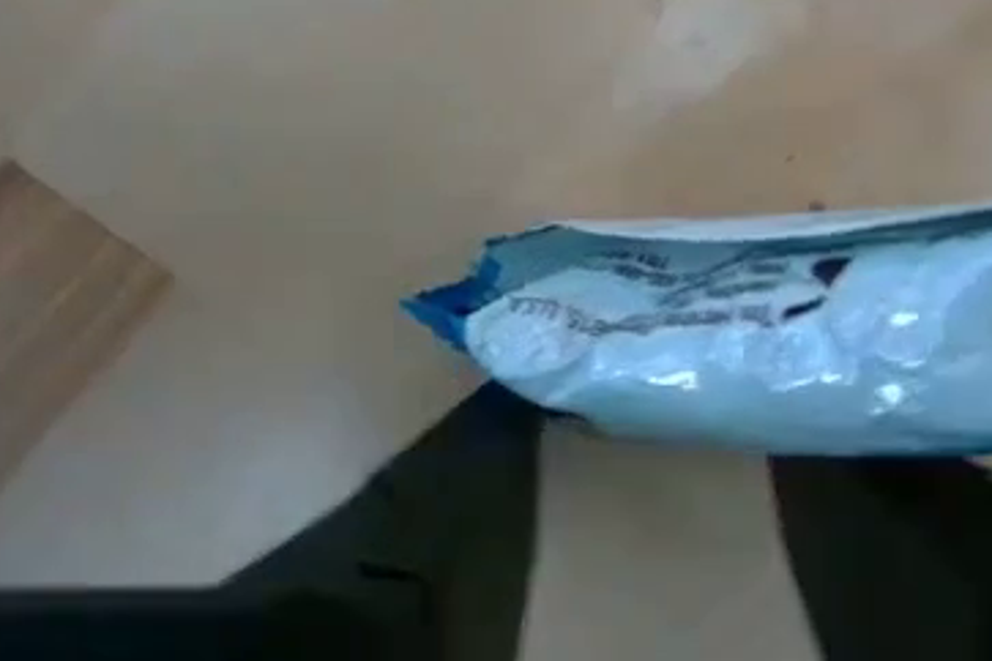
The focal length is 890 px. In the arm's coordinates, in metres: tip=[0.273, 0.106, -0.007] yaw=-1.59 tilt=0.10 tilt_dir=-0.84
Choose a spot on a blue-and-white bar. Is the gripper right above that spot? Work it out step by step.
Blue-and-white bar: at (927, 323)
Spot straight below the gripper: (654, 396)
Offset right in the picture ≈ 0.015 m
Offset up in the picture ≈ 0.024 m
Picture right, in the arm's axes = (cos(yaw), sin(yaw)) = (cos(-1.59), sin(-1.59)) = (-0.019, -1.000)
Picture up, in the arm's axes = (-sin(yaw), cos(yaw)) = (1.000, -0.019)
Move = offset right × picture right + offset up × picture up = 0.015 × (-0.019, -1.000) + 0.024 × (1.000, -0.019) = (0.024, -0.015) m
Target = tip + move = (0.273, 0.106) + (0.024, -0.015) = (0.297, 0.091) m
Distance to move = √(0.024² + (-0.015)²) = 0.028 m
Lined up (within 0.02 m)? 0.028 ≥ 0.02, so no
